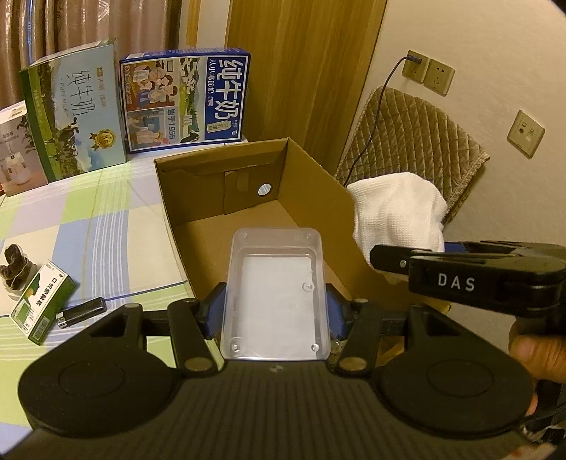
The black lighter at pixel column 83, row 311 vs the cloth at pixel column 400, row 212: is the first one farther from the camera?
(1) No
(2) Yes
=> 2
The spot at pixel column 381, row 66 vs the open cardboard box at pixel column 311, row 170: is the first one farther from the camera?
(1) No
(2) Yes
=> 2
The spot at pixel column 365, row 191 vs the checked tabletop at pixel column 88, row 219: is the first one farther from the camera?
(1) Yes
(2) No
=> 2
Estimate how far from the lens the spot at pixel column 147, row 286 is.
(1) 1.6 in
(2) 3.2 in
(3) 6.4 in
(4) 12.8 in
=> 4
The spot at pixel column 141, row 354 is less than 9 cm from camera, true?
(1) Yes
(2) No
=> 1
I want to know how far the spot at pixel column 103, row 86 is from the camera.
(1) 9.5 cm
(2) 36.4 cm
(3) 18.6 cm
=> 2
